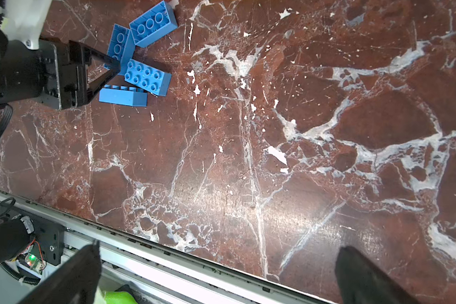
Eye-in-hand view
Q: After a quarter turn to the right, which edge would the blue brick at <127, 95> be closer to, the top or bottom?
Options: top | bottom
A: top
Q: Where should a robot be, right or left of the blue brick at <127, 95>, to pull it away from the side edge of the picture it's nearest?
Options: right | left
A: right
